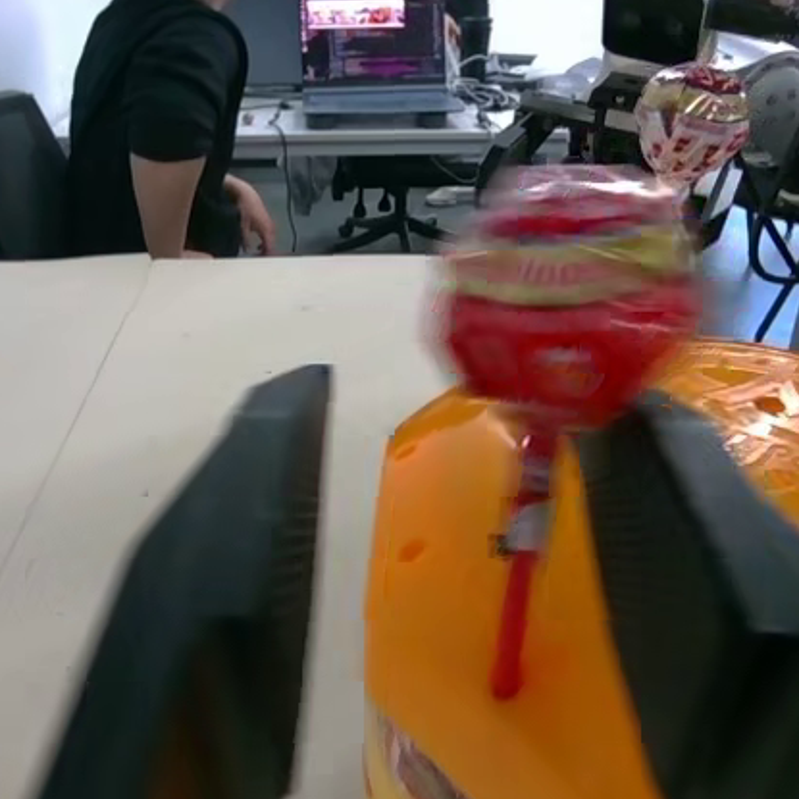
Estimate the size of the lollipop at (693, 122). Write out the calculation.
Actual size ~ 2.8 cm
Opposite edges: (682, 67), (704, 174)
Apparent size = sqrt((704 - 682)**2 + (174 - 67)**2) = 109 px
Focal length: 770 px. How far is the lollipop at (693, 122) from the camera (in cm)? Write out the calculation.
Distance from the camera = focal length * actual size / apparent size = 770 * 2.8 / 109 = 19.8 cm
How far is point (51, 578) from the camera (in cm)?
37.8
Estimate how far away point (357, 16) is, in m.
1.439
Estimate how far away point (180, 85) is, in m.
0.904
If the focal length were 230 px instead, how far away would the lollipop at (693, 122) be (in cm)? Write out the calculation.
Distance from the camera = focal length * actual size / apparent size = 230 * 2.8 / 109 = 5.9 cm
